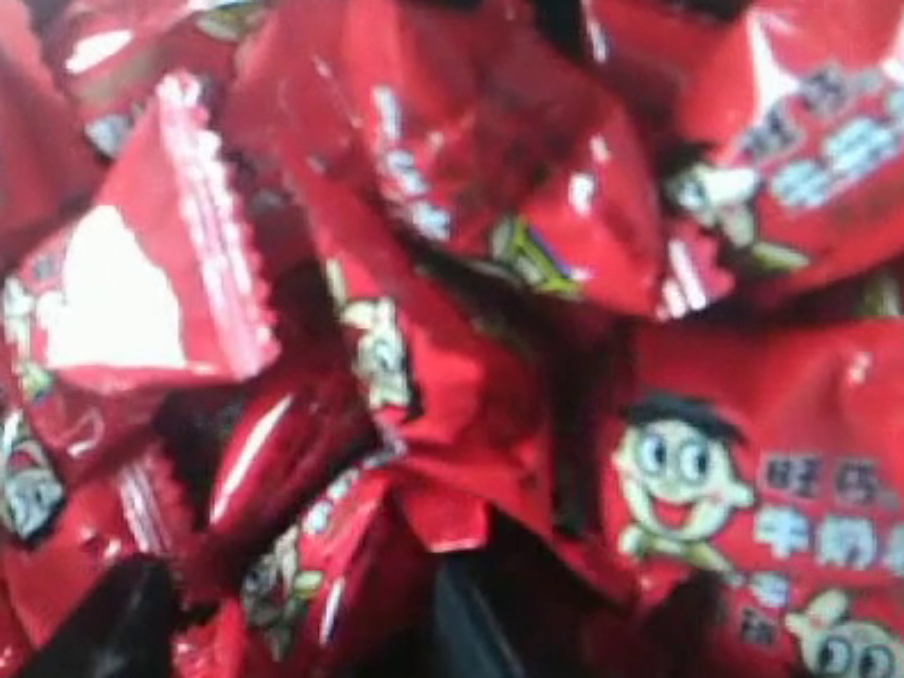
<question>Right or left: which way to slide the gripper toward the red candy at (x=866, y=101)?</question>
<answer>right</answer>
